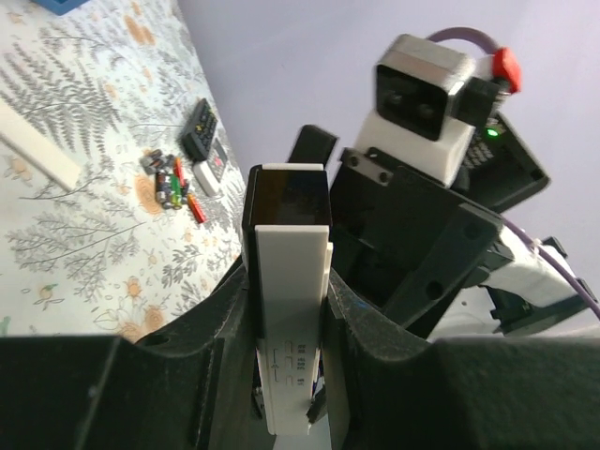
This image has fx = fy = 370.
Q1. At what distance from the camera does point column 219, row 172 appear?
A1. It's about 59.5 cm away.

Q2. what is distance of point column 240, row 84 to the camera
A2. 78.6 cm from the camera.

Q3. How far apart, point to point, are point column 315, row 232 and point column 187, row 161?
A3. That's roughly 47.8 cm.

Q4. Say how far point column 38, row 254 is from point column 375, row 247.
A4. Around 22.6 cm.

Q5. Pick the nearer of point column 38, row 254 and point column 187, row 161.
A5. That's point column 38, row 254.

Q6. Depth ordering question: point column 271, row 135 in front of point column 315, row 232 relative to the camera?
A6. No.

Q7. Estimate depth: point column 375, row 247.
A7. Around 20.9 cm.

